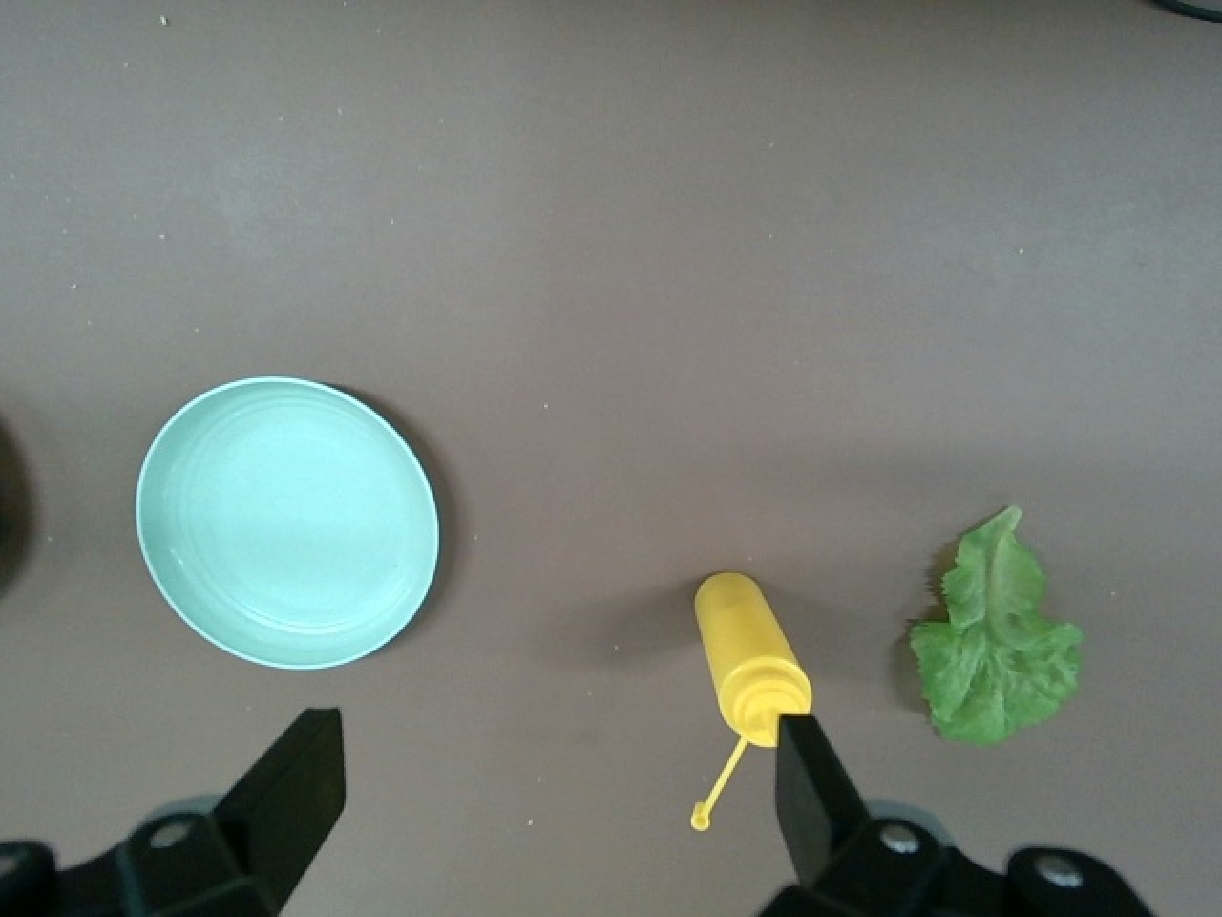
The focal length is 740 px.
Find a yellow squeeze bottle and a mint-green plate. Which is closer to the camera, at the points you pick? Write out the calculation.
Yellow squeeze bottle: pixel (760, 686), depth ~ 36.9 cm
Mint-green plate: pixel (287, 511), depth ~ 49.8 cm
Depths: 36.9 < 49.8
Closer: yellow squeeze bottle
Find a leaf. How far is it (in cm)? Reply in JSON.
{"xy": [999, 663], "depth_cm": 51.0}
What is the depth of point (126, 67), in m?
0.447
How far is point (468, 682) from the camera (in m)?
0.529
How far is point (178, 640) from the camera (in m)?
0.525
